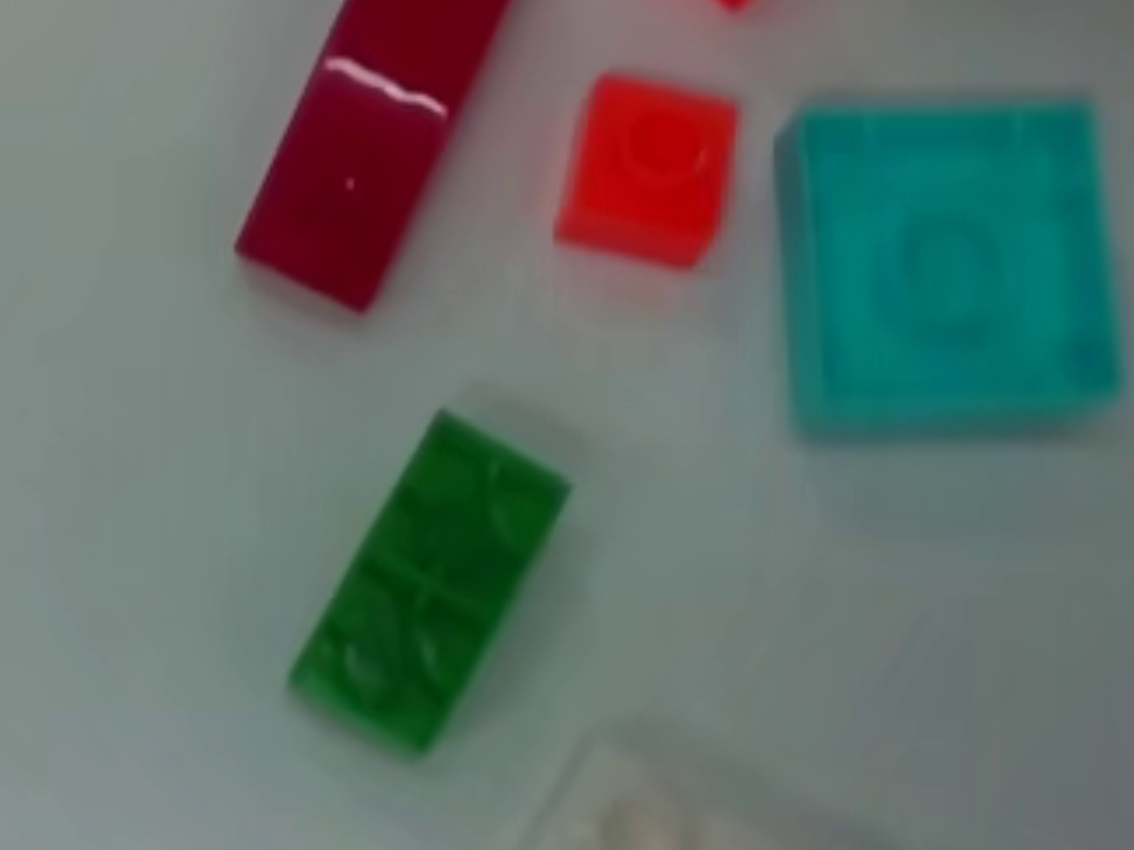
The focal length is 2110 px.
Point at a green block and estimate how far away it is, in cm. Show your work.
Pixel: (432, 585)
Opposite edges: (355, 721), (507, 450)
Size in pixels = √((507 - 355)² + (721 - 450)²) = 311 px
Real size ≈ 3.2 cm
Distance = focal length · real size / size in pixels = 2110 · 3.2 / 311 = 21.7 cm
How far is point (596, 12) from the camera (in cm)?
23.7
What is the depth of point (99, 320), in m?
0.226
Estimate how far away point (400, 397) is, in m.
0.227
